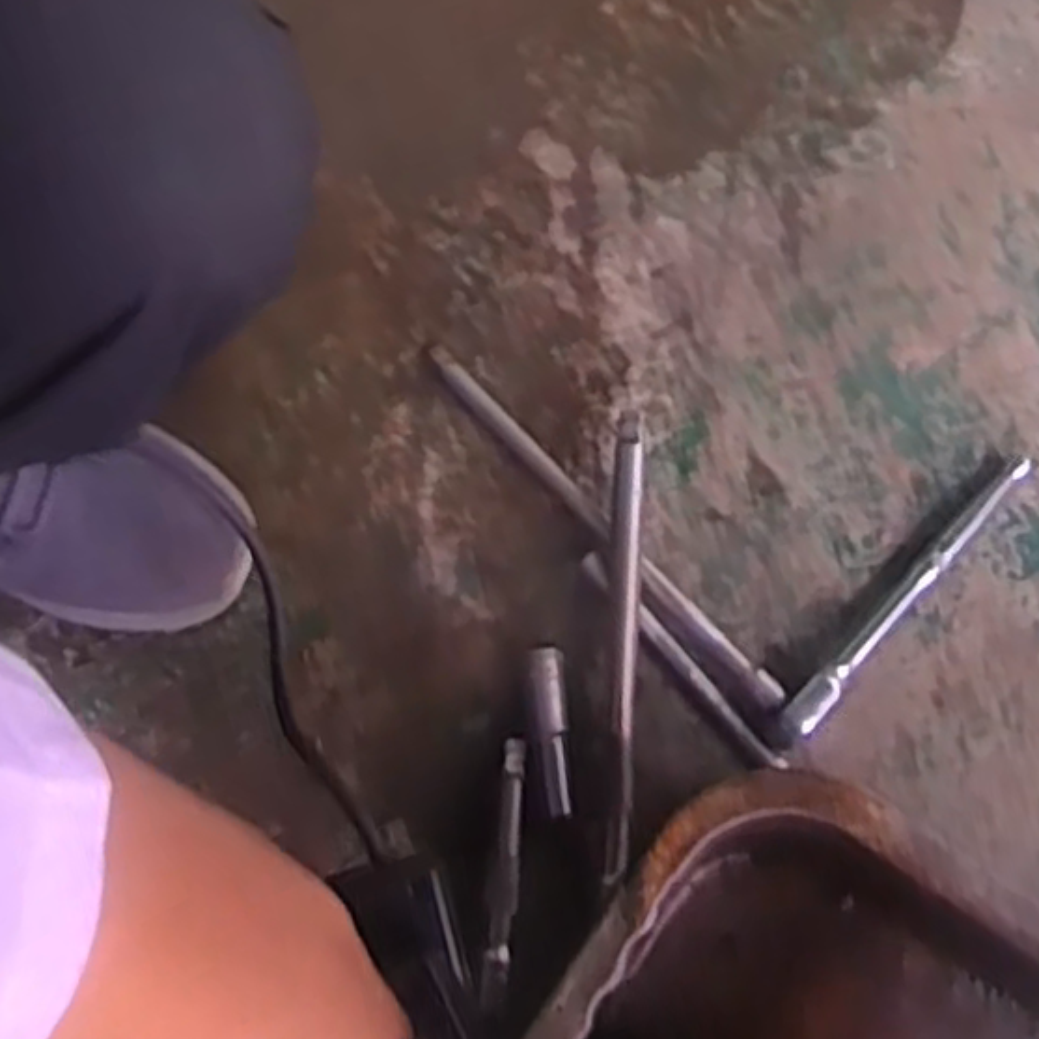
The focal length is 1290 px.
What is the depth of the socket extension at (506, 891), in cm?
62.8
